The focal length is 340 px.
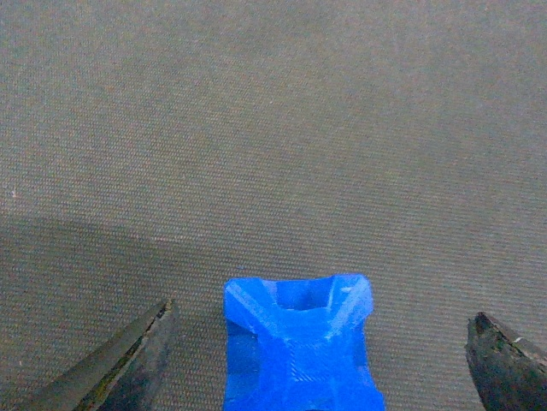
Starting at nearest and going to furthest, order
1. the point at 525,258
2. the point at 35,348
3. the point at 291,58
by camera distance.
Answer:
the point at 35,348 < the point at 525,258 < the point at 291,58

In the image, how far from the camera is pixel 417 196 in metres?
0.20

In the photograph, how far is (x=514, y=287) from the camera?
0.19 metres

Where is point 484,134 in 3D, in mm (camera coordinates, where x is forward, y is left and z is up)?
(221, -133, 50)

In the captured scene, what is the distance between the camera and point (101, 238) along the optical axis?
182mm

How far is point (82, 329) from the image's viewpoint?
0.17m

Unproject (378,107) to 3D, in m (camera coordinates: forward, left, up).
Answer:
(0.223, -0.064, 0.068)

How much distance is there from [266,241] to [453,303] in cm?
10.5

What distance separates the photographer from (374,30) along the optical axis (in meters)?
0.25

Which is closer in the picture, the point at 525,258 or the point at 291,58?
the point at 525,258

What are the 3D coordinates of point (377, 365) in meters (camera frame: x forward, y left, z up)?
(0.167, -0.048, -0.075)

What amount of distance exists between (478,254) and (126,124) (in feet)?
0.72

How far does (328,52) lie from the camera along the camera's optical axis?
23.7 centimetres

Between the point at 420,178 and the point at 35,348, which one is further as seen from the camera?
the point at 420,178

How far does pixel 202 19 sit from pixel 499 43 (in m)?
0.22

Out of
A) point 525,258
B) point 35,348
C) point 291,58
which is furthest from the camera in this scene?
point 291,58

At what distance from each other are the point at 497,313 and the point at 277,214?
12.9 centimetres

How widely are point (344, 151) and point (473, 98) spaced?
0.339ft

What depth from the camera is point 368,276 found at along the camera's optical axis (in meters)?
0.18

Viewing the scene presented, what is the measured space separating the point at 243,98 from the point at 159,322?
6.53 inches

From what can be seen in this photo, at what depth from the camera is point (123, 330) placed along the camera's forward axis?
8.5 cm

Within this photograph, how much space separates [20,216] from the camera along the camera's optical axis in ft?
0.61

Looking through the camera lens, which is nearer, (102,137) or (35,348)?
(35,348)
